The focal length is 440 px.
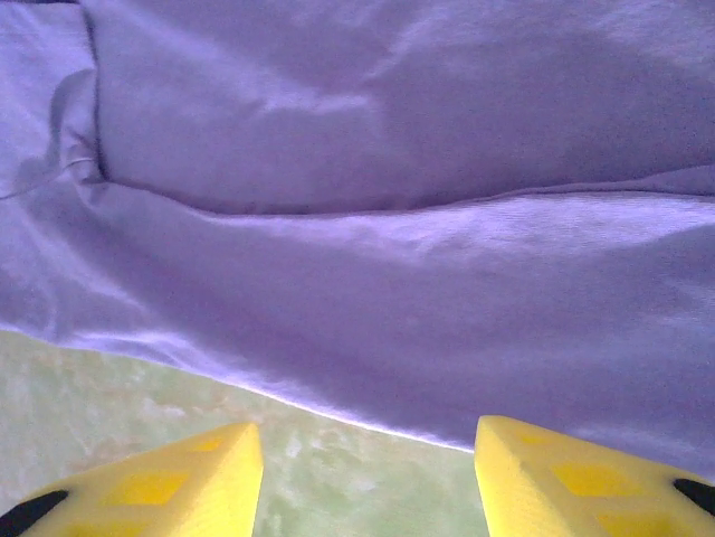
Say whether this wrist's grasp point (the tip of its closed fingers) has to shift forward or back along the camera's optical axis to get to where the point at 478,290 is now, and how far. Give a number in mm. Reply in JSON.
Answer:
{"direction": "forward", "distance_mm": 68}

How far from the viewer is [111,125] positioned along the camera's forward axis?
232mm

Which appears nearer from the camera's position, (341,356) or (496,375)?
(496,375)

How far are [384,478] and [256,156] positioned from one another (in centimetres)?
15.5

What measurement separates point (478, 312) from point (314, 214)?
79mm

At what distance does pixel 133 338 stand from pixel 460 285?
17.8cm

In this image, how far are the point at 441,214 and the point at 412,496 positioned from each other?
0.123 metres

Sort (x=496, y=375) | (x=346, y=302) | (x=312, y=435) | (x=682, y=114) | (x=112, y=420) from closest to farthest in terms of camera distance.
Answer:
(x=682, y=114) < (x=496, y=375) < (x=346, y=302) < (x=312, y=435) < (x=112, y=420)

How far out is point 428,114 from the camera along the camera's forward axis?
157 millimetres

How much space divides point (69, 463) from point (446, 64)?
0.361 meters

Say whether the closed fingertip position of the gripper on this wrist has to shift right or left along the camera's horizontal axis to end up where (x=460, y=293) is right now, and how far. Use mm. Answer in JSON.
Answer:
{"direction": "right", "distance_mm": 36}

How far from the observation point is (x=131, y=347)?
24.4 centimetres

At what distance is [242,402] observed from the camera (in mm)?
225

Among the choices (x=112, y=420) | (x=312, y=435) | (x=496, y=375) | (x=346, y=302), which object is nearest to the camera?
(x=496, y=375)

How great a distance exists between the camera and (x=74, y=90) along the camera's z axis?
239mm

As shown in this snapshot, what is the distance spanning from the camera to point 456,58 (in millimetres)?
149

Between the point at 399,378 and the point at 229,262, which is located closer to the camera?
the point at 399,378

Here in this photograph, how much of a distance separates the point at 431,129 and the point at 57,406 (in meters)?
0.321

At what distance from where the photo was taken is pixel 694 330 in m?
0.133

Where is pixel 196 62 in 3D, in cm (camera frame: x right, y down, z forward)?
(-7.6, -9.6, 19.9)

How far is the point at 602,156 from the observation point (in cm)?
13.6

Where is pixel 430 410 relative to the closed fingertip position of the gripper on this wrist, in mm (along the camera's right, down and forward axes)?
(27, 21, 84)

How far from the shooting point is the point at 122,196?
22.7 centimetres

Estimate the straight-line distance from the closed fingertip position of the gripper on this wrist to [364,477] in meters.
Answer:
0.120

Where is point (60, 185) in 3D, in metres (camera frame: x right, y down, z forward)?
(-0.170, -0.048, 0.244)

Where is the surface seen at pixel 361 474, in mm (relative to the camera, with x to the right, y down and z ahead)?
(0, 94, 199)
